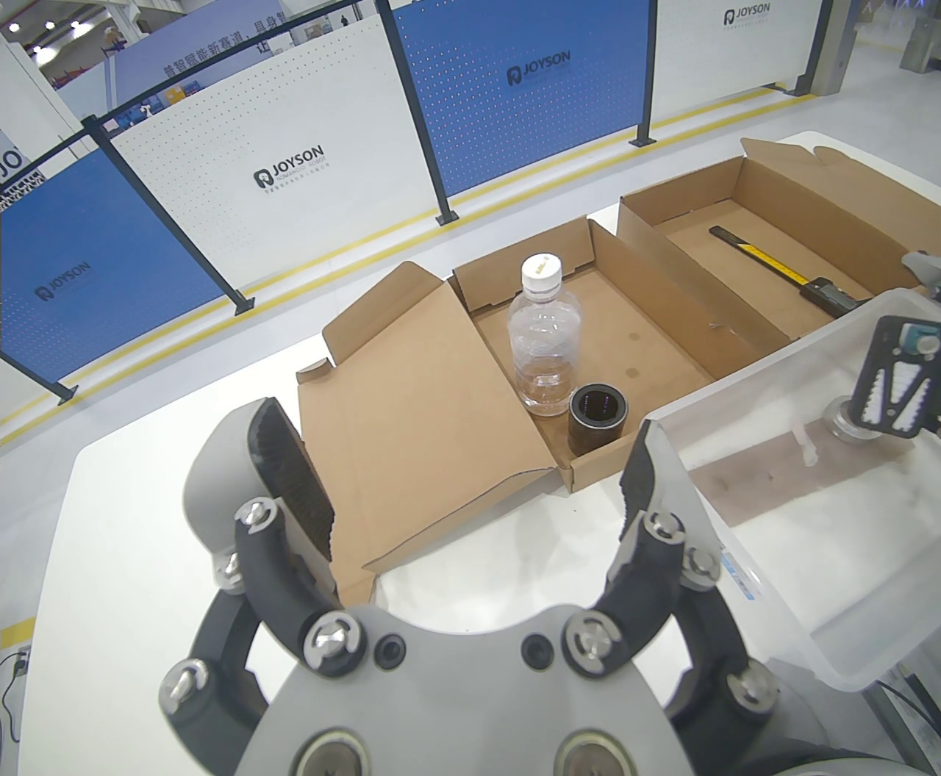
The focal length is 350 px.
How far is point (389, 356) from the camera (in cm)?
46.4
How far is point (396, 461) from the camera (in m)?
0.384
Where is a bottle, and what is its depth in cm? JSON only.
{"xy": [544, 316], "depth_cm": 29.3}
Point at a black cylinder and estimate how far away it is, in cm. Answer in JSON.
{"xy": [596, 408], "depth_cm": 33.8}
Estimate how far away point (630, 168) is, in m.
2.115
